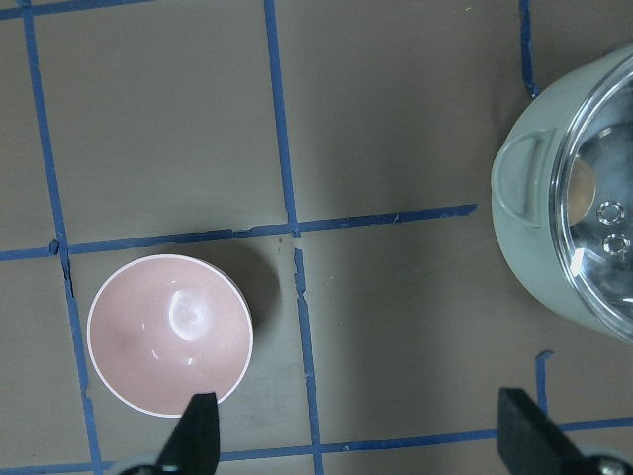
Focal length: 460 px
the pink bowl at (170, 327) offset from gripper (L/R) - left by 16.5 cm
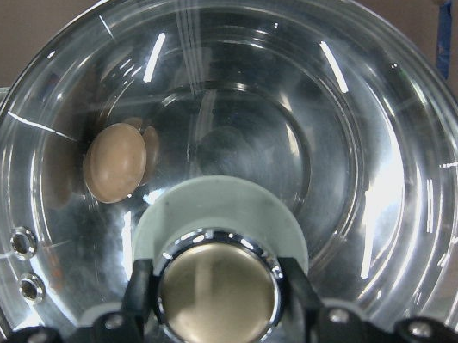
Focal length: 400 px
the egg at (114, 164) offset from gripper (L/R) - left by 5.9 cm
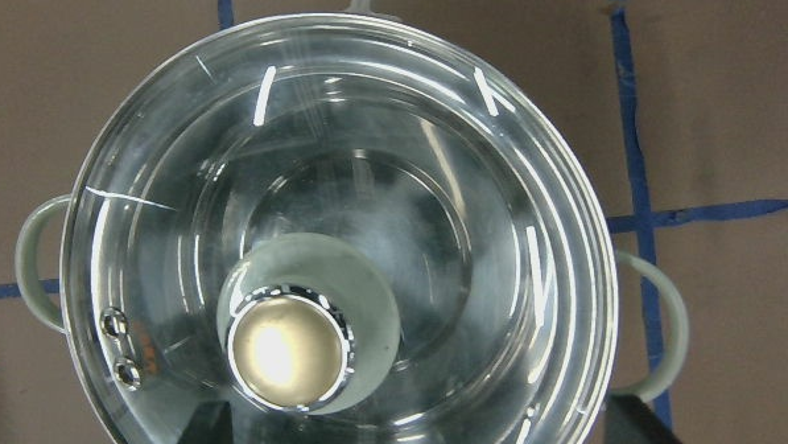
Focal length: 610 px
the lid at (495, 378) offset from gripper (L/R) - right by 5.2 cm
